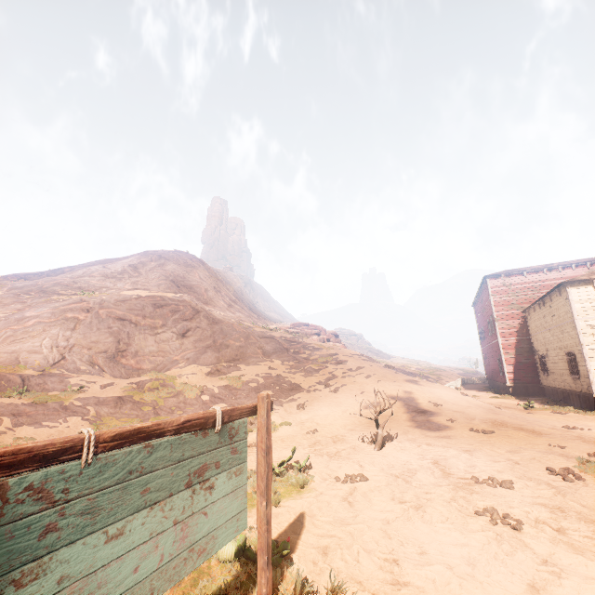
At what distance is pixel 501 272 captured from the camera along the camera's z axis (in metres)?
28.5

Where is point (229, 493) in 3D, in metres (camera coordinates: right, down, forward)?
(-0.71, 2.04, 3.10)

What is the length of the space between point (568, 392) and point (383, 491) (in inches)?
804

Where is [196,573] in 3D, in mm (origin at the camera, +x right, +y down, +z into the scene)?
(-1340, 3661, 3951)

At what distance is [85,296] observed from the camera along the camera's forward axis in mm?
26484

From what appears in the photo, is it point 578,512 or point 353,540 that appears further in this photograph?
point 578,512

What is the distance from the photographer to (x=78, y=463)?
191cm

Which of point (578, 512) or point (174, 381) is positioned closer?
point (578, 512)

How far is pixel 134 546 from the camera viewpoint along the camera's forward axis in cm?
216

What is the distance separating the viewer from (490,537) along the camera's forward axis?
15.0ft

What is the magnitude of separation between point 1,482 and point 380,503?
6.14m

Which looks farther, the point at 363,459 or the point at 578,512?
the point at 363,459

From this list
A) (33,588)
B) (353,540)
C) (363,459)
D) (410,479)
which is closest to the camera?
(33,588)

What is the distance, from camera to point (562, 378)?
19.5 metres

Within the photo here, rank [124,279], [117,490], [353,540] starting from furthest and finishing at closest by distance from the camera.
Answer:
[124,279]
[353,540]
[117,490]

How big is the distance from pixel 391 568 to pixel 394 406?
12.5 m

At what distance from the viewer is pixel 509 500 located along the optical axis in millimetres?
5812

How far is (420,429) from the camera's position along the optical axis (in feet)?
40.3

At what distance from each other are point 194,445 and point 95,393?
1648cm

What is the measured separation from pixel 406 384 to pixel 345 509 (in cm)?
1531

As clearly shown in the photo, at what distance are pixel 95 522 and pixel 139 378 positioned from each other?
1831 centimetres

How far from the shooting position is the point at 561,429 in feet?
38.8

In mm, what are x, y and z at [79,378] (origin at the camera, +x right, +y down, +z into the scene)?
(-12870, 4802, 17562)
